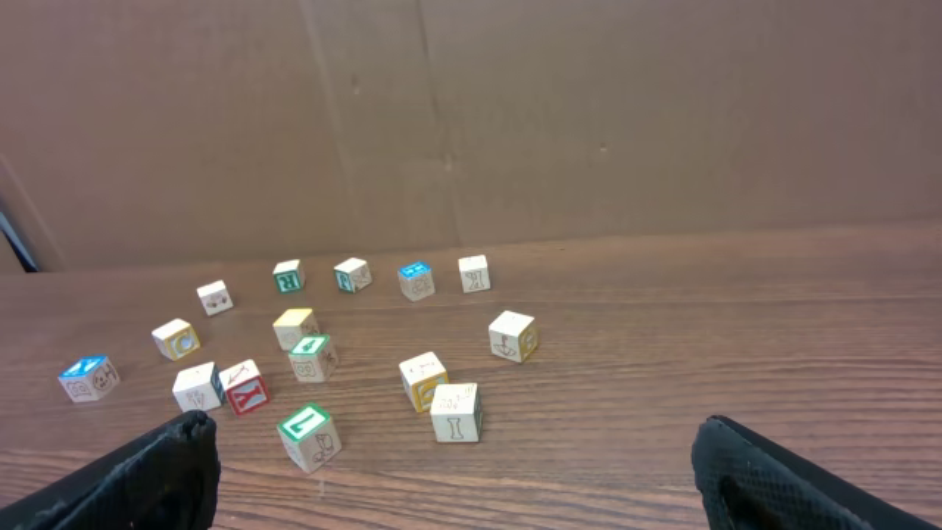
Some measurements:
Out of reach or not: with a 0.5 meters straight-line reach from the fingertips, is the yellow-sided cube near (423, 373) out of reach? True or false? false
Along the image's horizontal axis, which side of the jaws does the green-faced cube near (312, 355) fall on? left
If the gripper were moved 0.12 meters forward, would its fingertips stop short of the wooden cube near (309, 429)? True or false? true
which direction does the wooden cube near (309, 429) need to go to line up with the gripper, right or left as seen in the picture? right
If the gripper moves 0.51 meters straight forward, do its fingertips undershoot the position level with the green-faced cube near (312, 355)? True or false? false
